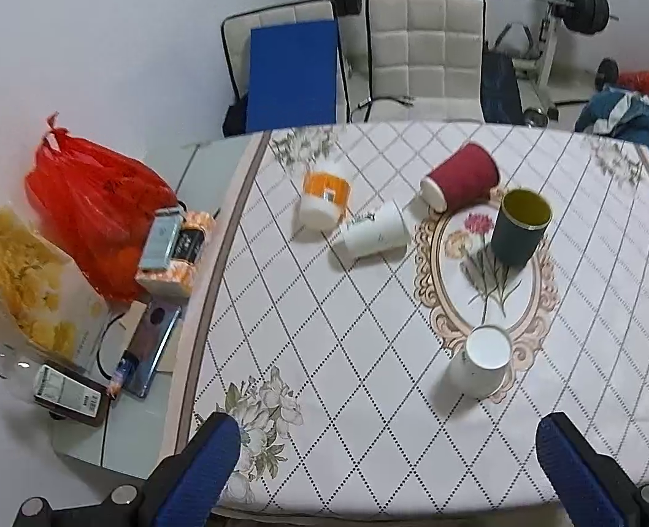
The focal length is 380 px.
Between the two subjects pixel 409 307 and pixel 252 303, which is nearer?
pixel 409 307

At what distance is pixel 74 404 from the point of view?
0.431 m

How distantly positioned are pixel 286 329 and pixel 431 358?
201 mm

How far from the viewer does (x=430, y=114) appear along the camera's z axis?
120.5 centimetres

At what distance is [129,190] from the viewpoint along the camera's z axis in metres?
0.571

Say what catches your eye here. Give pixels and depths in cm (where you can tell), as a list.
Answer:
- dark red cup (459, 177): 53.3 cm
- red plastic bag (89, 202): 52.1 cm
- snack bag (18, 281)
- dark green cup (521, 227): 42.2 cm
- orange-and-white cup (322, 195): 55.4 cm
- white paper cup (480, 361): 35.7 cm

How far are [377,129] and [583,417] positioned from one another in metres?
0.626

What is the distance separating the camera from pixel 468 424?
1.305 ft

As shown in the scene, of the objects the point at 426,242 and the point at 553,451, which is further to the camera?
the point at 426,242

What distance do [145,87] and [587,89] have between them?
102.50 inches

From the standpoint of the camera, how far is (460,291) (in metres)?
0.499

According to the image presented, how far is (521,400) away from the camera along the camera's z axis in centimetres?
40.0

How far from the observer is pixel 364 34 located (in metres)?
1.899

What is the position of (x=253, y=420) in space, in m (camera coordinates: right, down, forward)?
(-0.098, 0.199, 0.454)

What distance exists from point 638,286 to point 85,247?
903 millimetres

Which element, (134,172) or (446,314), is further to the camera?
(134,172)

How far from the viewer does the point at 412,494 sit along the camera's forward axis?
0.366 meters

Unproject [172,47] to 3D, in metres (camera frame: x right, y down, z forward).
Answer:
(-0.445, -0.605, 0.867)
